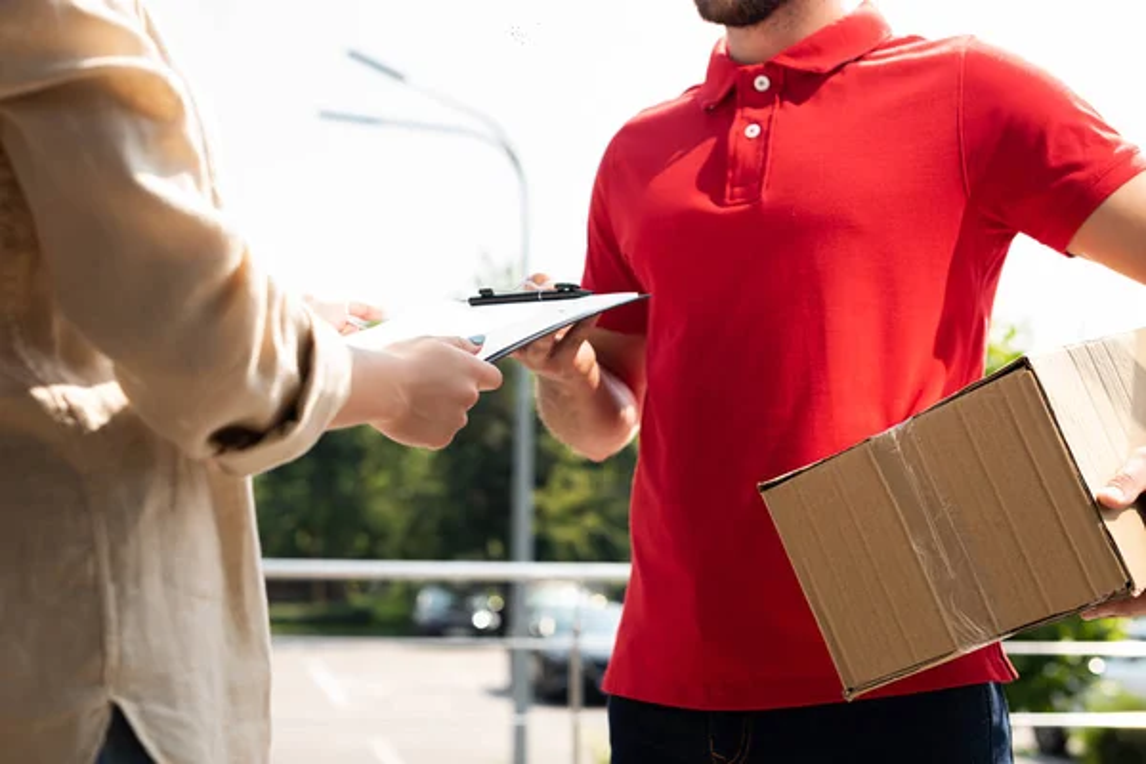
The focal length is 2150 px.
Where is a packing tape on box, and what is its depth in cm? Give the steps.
Location: (934, 537)
Edge pixels: (891, 430), (980, 644)
Span in pixels = √((980 - 891)² + (644 - 430)²) = 232 px
True span ≈ 22.0 cm
Depth = focal length × true span / span in pixels = 2150 × 22.0 / 232 = 203.9 cm
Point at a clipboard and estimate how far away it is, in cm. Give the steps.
Location: (495, 319)
Edge pixels: (346, 339), (644, 297)
Span in pixels = √((644 - 346)² + (339 - 297)²) = 301 px
True span ≈ 29.5 cm
Depth = focal length × true span / span in pixels = 2150 × 29.5 / 301 = 210.7 cm
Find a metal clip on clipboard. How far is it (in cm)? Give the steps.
Location: (528, 297)
Edge pixels: (468, 300), (589, 291)
Span in pixels = √((589 - 468)² + (300 - 291)²) = 121 px
True span ≈ 12.6 cm
Depth = focal length × true span / span in pixels = 2150 × 12.6 / 121 = 223.9 cm
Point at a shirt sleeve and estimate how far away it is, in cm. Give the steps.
Location: (610, 258)
Edge pixels: (610, 146), (625, 333)
Span in pixels = √((625 - 610)² + (333 - 146)²) = 188 px
True span ≈ 22.9 cm
Depth = focal length × true span / span in pixels = 2150 × 22.9 / 188 = 261.9 cm
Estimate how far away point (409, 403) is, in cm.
183.5
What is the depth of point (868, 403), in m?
2.277
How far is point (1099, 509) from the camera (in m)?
1.954
